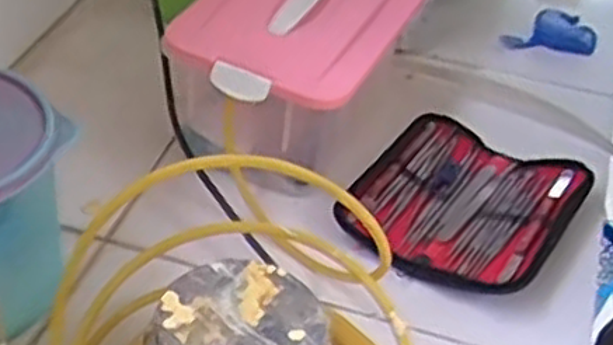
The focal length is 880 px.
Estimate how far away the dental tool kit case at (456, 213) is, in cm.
77.6
